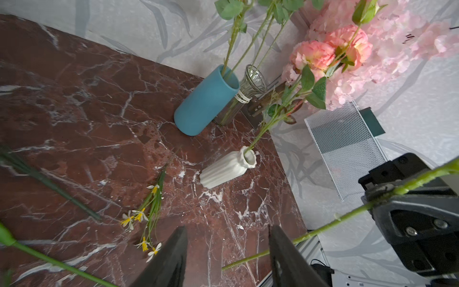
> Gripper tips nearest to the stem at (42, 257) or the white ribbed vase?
the white ribbed vase
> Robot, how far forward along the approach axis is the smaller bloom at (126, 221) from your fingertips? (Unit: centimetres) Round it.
approximately 16 centimetres
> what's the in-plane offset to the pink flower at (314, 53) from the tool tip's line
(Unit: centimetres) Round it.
right 14 centimetres / up 9 centimetres
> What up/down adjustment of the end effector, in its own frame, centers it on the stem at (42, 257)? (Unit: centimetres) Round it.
down 16 centimetres
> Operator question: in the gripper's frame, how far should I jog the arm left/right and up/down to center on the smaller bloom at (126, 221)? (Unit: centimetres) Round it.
left 20 centimetres / down 19 centimetres
